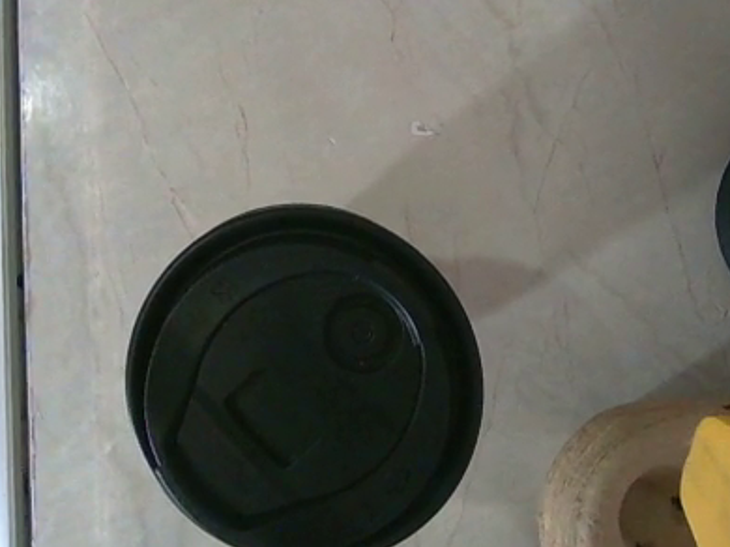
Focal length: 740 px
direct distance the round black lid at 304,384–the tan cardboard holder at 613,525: 0.106 m
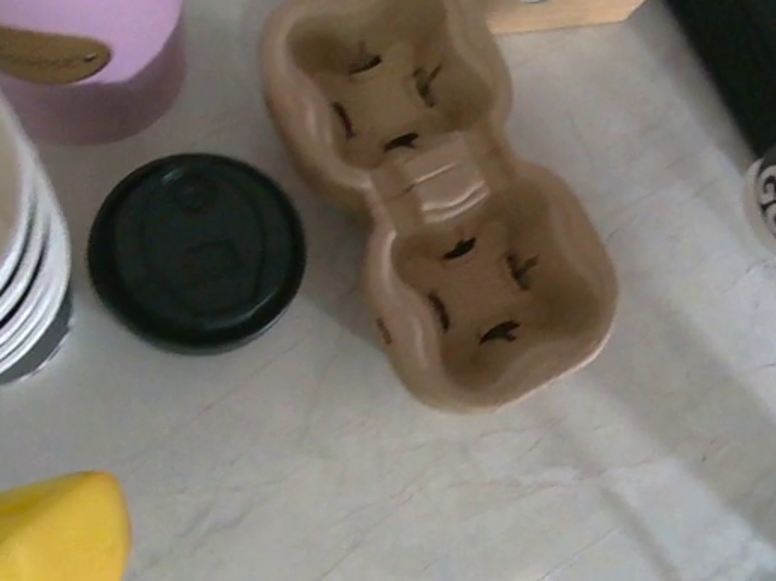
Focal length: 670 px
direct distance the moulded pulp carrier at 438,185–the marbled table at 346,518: 0.173 m
